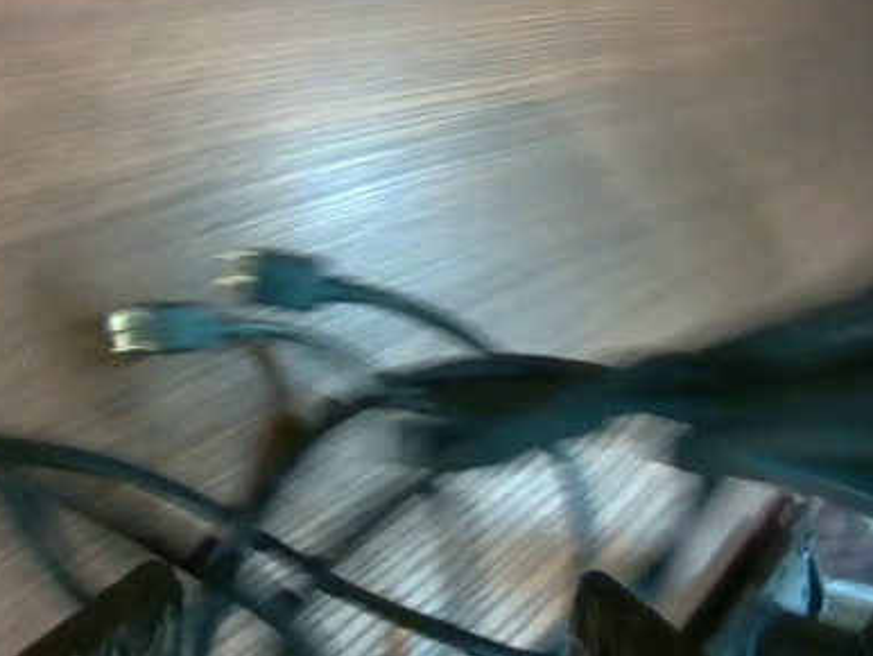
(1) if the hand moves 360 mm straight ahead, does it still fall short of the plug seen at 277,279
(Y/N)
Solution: N.
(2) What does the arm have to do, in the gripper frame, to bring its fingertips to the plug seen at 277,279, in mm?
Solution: Left: 38 mm, down: 22 mm, forward: 171 mm.
